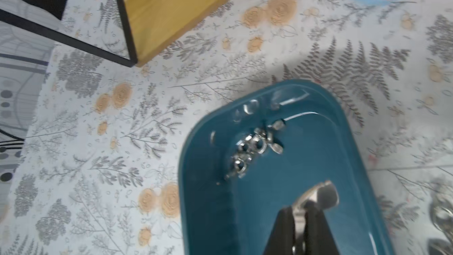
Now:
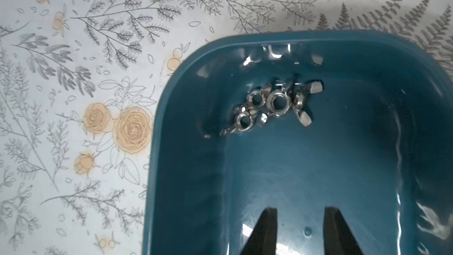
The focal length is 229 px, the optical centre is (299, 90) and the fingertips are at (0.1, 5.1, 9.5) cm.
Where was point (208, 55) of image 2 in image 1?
[202, 127]
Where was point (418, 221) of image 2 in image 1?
[368, 192]
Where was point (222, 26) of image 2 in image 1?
[213, 107]
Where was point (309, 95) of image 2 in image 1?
[275, 131]
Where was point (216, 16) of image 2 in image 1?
[209, 102]
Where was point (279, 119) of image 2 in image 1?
[262, 155]
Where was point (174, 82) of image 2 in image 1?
[184, 152]
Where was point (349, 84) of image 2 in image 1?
[300, 113]
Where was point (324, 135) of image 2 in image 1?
[293, 154]
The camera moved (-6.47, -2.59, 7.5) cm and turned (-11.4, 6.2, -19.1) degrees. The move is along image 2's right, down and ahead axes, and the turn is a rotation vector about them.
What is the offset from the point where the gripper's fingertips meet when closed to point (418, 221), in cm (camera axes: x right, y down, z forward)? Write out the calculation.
Same point in image 1: (368, 192)
Lens distortion: small
Corrected for the turn = (368, 192) rotated by (11.4, -6.2, 19.1) degrees = (312, 152)
Shift in x = 312 - 418 = -106 px
Pixels from centre = 312 - 299 = 13 px
Depth = (focal length × move right - pixels from centre × move ahead) / shift = (229 × (-6.47) - 13 × 7.5) / (-106) = (-1481.63 - 97.5) / (-106) = -1579.13 / (-106) = 14.9 cm
Right of the camera ≈ 7.7 cm
Down from the camera ≈ 8.0 cm
Offset = (right, down, depth) - fingertips = (7.7, 8.0, 14.9) - (0.1, 5.1, 9.5) = (7.6, 2.9, 5.4) cm
Between the fingers? no
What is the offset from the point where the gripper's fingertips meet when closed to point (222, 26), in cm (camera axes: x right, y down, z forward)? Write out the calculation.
Same point in image 1: (213, 107)
Lens distortion: small
Corrected for the turn = (213, 107) rotated by (11.4, -6.2, 19.1) degrees = (189, 26)
Shift in x = 189 - 222 = -33 px
Pixels from centre = 189 - 299 = -110 px
Depth = (focal length × move right - pixels from centre × move ahead) / shift = (229 × (-6.47) - (-110) × 7.5) / (-33) = (-1481.63 - (-825)) / (-33) = -656.63 / (-33) = 19.9 cm
Right of the camera ≈ -6.7 cm
Down from the camera ≈ -5.1 cm
Offset = (right, down, depth) - fingertips = (-6.7, -5.1, 19.9) - (0.1, 5.1, 9.5) = (-6.8, -10.2, 10.4) cm
Between the fingers? no
